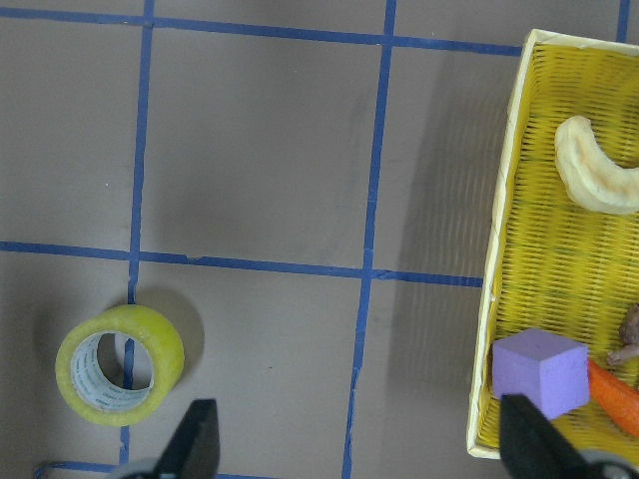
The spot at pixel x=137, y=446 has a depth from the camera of 19.8 inches.
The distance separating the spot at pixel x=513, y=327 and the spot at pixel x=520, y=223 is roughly 4.3 inches.
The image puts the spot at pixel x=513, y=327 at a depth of 18.8 inches.
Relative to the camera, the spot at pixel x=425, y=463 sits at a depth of 19.7 inches.
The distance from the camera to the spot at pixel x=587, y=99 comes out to 18.2 inches.
